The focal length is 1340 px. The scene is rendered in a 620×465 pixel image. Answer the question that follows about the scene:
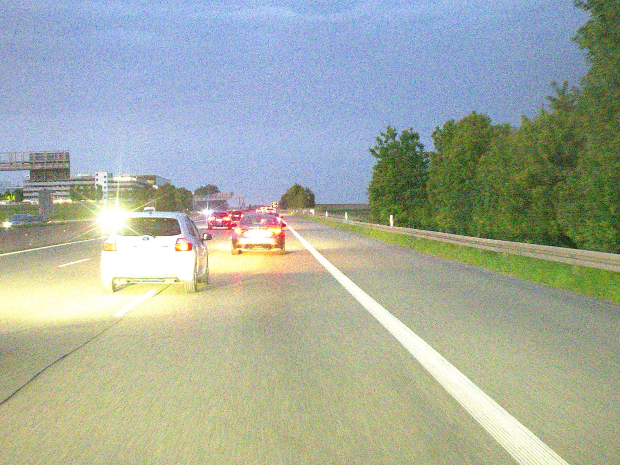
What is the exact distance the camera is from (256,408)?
10.4m

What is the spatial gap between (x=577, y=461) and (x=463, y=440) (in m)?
0.97

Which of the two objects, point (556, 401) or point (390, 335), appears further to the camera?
point (390, 335)

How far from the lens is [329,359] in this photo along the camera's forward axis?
13.9m

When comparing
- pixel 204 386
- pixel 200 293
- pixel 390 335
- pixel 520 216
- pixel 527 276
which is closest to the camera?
pixel 204 386

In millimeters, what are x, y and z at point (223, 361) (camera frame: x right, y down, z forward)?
(-893, 1317, 13753)

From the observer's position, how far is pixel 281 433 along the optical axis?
9.27m

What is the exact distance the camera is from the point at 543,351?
14750 mm

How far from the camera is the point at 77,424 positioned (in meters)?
9.64

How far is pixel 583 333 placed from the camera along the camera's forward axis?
17.1 meters

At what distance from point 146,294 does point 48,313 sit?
434 cm

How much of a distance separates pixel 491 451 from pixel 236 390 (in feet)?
11.2

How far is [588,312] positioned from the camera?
20455mm

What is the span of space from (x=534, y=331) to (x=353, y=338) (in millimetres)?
2485

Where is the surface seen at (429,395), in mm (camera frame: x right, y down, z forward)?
(997, 1345, 11189)

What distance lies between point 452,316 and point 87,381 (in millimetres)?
8770

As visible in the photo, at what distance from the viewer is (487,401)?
10.9 meters

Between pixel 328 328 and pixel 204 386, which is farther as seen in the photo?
pixel 328 328

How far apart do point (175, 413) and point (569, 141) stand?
34.6 metres

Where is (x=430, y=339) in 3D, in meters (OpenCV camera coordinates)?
(1.43, 1.26, 15.97)

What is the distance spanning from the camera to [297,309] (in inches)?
826

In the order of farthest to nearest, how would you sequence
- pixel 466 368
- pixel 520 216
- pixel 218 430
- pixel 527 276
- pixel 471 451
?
pixel 520 216, pixel 527 276, pixel 466 368, pixel 218 430, pixel 471 451

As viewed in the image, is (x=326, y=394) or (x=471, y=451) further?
(x=326, y=394)
